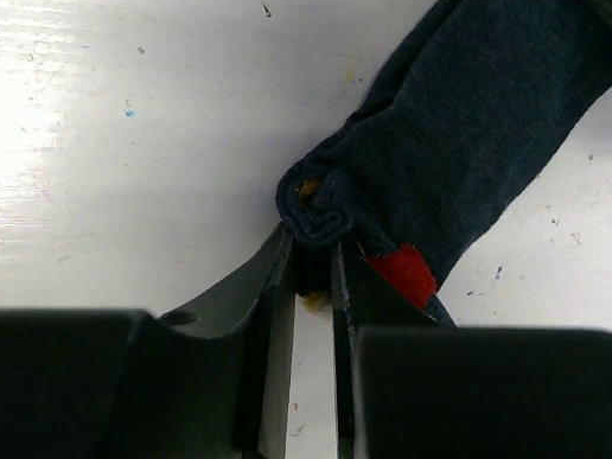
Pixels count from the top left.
Prompt: lateral offset of the small roll near (319,203) from the end effector's fingertips. Give it in centimetres.
Response: right: 0.1 centimeters

Prompt: Sideways distance, fingertips to the sock near (490,104), in centimetres?
Response: right: 5.9 centimeters

Prompt: How far back from the lens is the small roll near (319,203), in centimetres?
Response: 14.6 centimeters

Prompt: How far in front of the tool tip does the sock near (490,104) sit along the gripper's pointing direction, ignoring sideways offset, in centimetres?
Response: 4.0 centimeters

